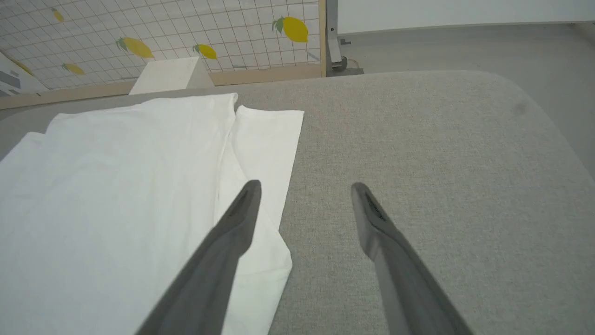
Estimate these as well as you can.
Prompt: Using depth, how far is the surface at <532, 309> from the surface at <547, 254>? In centimeters, please. Number only.
Response: 6.2

Prompt: Checking: how far is the surface at <532, 309> from my camera right now? In centimeters, please. Number only.
Response: 19.7

Prompt: For this image, determine the depth of the surface at <547, 254>. In centimeters, please. Number only.
Response: 22.1

Prompt: I need to know which of the surface at <406, 13> and the surface at <46, 271> is farther from the camera.
Response: surface at <406, 13>

Prompt: So how far away from us is the surface at <62, 96> in this picture? In centimeters, please. Number only.
Response: 105.2

Prompt: The surface at <309, 278> is how far from the camera? In centimeters, please. Number only.
Response: 22.4

Prompt: At what distance from the camera does the surface at <180, 131> appear? In centimeters, please. Number only.
Response: 34.1

